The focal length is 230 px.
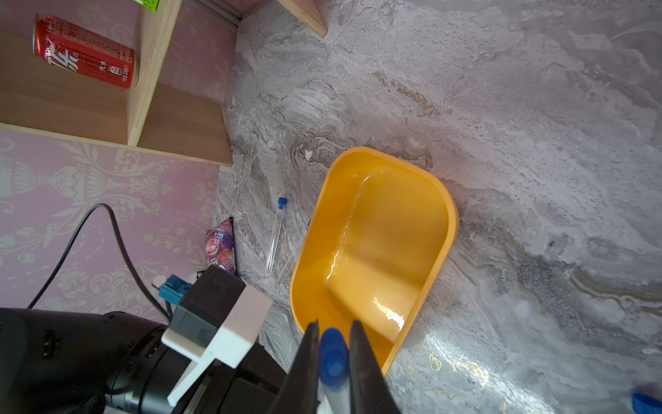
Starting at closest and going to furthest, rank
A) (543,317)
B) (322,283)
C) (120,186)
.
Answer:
(543,317) → (322,283) → (120,186)

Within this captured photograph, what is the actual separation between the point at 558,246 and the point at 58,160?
0.84 m

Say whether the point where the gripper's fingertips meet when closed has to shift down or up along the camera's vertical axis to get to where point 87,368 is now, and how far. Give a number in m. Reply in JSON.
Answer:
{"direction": "down", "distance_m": 0.046}

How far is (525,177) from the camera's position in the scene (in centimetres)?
22.0

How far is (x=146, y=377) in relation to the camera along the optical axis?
0.556ft

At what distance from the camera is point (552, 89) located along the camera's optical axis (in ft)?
0.69

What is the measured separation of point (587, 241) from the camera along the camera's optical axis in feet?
0.63

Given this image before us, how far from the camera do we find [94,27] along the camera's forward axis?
0.49 metres

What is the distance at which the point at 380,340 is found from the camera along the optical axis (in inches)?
12.03

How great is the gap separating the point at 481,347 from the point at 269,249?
14.44 inches

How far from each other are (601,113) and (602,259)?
0.11 metres

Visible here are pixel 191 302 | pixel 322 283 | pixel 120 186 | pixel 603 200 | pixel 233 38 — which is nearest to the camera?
pixel 191 302

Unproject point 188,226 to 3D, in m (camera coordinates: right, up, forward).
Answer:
(-0.435, -0.065, 0.704)

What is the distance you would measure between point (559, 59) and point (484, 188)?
121mm

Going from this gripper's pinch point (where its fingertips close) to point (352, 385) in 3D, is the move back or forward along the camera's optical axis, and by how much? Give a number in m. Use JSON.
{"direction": "back", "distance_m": 0.027}

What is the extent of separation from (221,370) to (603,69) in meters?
0.37

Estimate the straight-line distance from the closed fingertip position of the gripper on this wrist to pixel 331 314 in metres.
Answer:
0.27

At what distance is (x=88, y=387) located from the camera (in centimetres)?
14.7

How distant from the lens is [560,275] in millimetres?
201

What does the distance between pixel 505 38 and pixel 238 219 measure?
58.0cm

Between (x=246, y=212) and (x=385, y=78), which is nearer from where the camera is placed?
(x=385, y=78)

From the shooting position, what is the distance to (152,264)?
66.0 cm

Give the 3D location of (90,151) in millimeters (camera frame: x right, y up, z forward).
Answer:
(-545, 108, 523)

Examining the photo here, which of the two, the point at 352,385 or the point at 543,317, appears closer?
the point at 352,385

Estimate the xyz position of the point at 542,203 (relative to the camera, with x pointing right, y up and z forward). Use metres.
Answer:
(0.192, 0.000, 0.211)

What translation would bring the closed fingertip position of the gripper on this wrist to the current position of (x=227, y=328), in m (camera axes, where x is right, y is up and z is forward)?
(-0.056, -0.012, 0.029)
